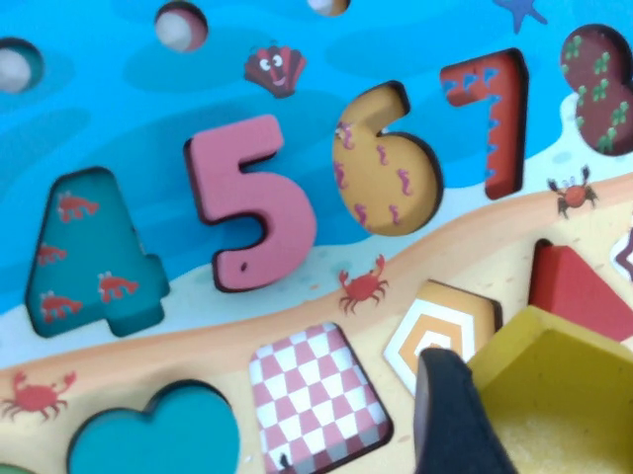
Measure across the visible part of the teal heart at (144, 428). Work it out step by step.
True span ≈ 3.3 cm
Opposite edges: (82, 428), (237, 428)
Span in pixels = 237 - 82 = 155 px
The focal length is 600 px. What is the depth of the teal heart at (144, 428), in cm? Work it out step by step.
Depth = focal length × true span / span in pixels = 600 × 3.3 / 155 = 12.8 cm
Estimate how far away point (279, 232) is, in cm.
14.3
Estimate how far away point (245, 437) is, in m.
0.145
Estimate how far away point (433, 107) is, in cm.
16.5
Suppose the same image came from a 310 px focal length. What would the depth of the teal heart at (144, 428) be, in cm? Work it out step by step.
Depth = focal length × true span / span in pixels = 310 × 3.3 / 155 = 6.6 cm
